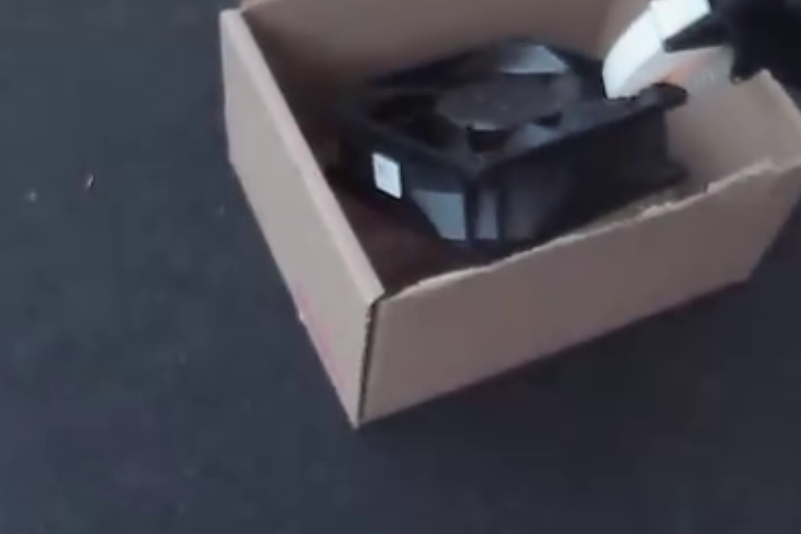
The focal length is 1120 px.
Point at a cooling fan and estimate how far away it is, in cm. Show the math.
Location: (500, 144)
Edges: (359, 187), (684, 96)
Span in pixels = sqrt((684 - 359)**2 + (187 - 96)**2) = 337 px
Physical span ~ 11.4 cm
Distance = focal length * physical span / span in pixels = 1120 * 11.4 / 337 = 37.9 cm
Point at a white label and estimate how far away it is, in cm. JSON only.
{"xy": [389, 179], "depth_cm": 36.2}
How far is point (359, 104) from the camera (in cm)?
38.1
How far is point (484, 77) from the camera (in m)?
0.404
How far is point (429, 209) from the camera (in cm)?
35.5
